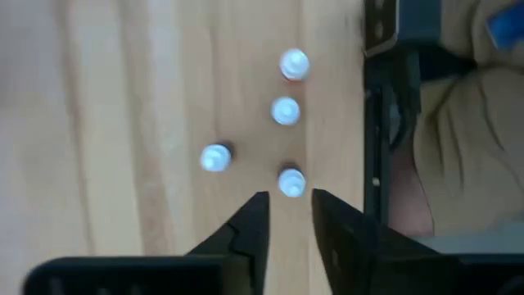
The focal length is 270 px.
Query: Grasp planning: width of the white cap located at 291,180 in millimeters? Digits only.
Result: 18
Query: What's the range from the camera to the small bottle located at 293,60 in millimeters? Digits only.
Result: 161
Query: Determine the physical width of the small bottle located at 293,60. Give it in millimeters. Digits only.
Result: 18
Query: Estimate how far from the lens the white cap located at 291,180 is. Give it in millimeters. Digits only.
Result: 169
